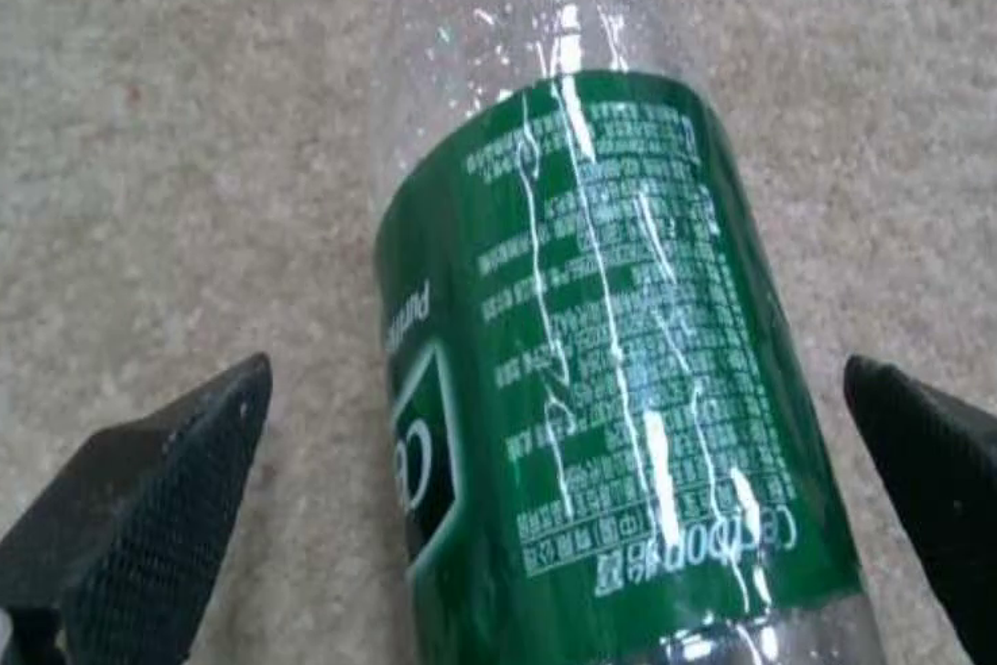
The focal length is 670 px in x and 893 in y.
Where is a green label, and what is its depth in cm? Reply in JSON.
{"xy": [615, 479], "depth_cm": 9.2}
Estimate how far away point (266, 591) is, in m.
0.130
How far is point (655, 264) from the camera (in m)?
0.102
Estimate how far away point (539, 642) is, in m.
0.089
